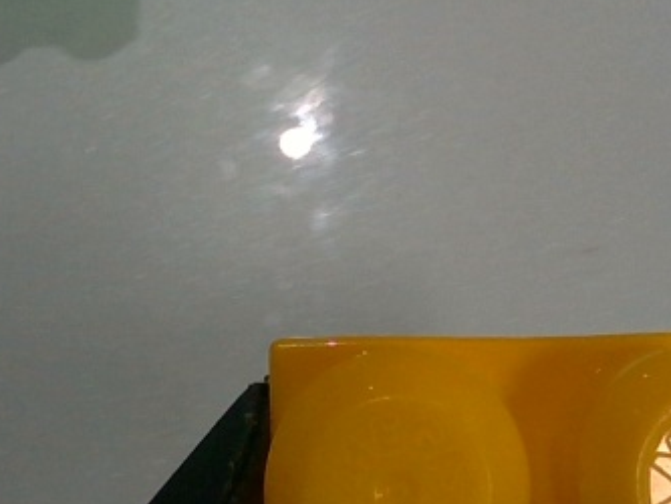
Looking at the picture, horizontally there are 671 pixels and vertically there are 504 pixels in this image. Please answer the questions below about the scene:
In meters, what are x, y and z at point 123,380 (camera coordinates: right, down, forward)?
(-0.056, 0.034, 0.223)

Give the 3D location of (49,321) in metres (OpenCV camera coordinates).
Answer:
(-0.078, 0.019, 0.230)

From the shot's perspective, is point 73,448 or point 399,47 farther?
point 399,47

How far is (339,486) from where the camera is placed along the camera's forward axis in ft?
0.255

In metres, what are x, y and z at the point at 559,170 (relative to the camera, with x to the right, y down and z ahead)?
(0.066, -0.024, 0.233)

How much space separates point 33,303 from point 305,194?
81 mm

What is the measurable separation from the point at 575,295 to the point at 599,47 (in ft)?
0.273

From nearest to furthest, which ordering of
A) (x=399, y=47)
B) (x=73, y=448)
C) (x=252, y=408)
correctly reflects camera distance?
(x=252, y=408) → (x=73, y=448) → (x=399, y=47)

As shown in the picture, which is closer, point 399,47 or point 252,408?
point 252,408

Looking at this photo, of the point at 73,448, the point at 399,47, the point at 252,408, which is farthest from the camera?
the point at 399,47

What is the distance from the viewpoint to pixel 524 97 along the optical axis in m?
0.242

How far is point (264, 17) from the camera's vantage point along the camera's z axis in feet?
0.849

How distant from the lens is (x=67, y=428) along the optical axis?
220 millimetres

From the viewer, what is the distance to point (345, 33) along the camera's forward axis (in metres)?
0.255

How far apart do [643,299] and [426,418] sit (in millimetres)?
160

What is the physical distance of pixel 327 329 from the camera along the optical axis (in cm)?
22.3

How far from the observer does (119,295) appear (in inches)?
9.10

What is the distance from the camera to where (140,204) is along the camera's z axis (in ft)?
0.788

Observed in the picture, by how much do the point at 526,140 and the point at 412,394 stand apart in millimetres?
172

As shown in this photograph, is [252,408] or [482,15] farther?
[482,15]

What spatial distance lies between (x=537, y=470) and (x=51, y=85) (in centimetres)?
21.5

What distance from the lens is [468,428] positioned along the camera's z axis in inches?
3.06

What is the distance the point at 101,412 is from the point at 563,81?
16.4cm
